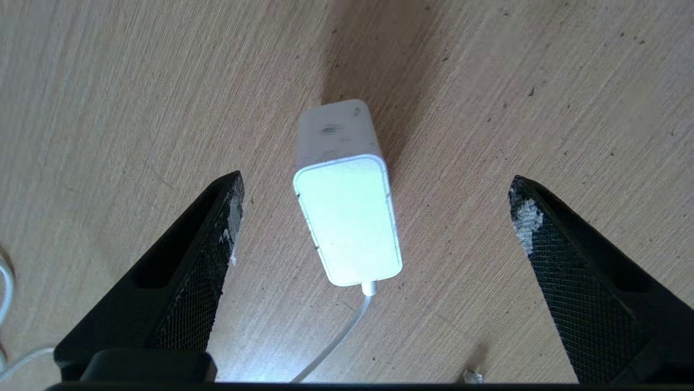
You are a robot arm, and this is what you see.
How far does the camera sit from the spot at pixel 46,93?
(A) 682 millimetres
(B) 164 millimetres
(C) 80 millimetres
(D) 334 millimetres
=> B
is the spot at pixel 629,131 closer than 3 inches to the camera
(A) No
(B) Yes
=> A
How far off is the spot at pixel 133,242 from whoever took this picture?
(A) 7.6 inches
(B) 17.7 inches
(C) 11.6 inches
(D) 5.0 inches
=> A
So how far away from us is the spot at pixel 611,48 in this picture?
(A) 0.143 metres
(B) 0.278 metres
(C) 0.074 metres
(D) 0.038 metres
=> A
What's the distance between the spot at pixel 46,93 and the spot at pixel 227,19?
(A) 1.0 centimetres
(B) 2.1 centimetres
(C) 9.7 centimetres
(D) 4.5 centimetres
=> C
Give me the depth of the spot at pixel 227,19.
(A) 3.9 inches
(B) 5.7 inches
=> B
